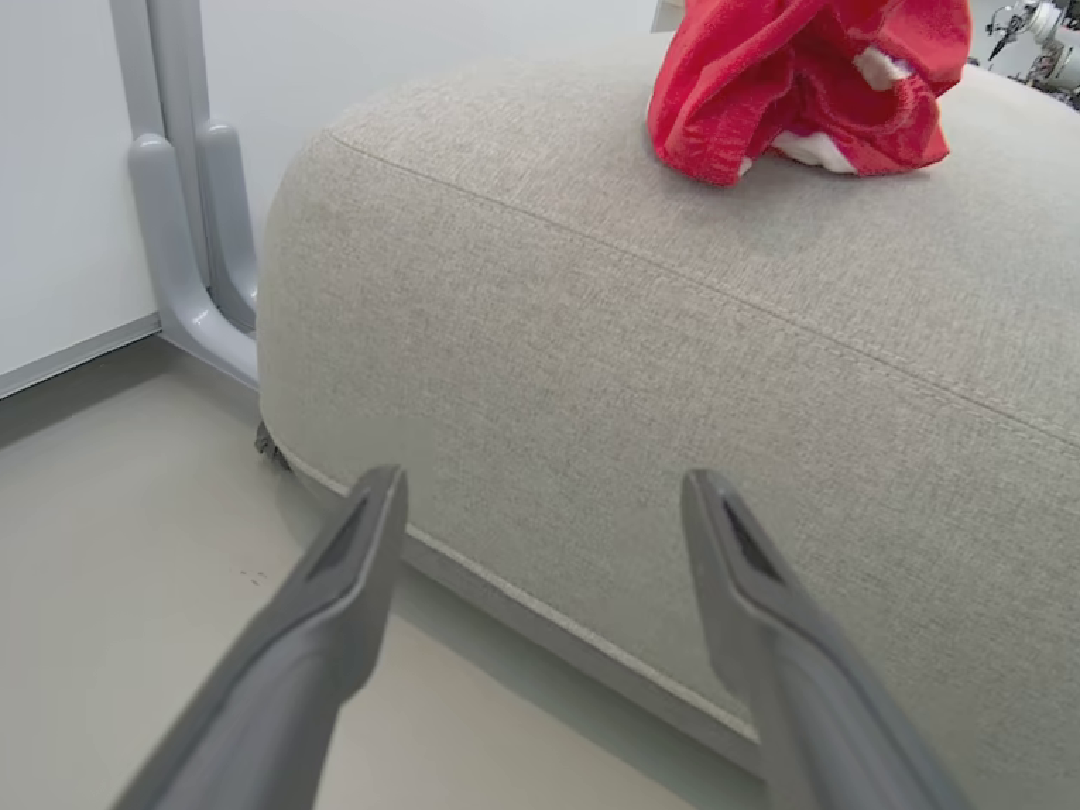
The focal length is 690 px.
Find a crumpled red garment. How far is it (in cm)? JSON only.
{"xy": [801, 72], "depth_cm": 32.2}
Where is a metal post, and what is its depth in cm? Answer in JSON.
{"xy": [187, 191], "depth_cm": 61.4}
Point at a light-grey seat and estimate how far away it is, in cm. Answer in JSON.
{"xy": [750, 346], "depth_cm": 29.7}
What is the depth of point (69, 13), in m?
0.468
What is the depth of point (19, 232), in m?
0.504
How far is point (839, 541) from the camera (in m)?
0.296
